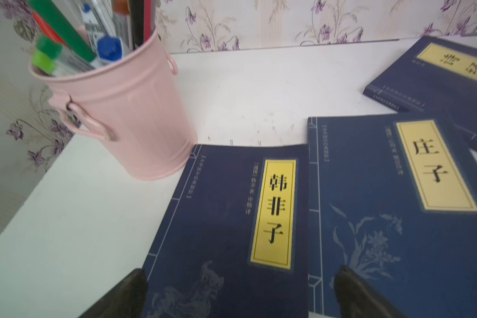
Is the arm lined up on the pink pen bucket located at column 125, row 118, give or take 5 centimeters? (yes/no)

no

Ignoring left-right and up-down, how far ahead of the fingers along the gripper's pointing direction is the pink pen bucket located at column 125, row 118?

95 millimeters forward.

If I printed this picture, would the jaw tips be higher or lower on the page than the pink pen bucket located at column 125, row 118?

Lower.

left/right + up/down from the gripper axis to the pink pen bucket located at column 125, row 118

95 millimeters left; 52 millimeters up.

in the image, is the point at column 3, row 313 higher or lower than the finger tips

Lower.

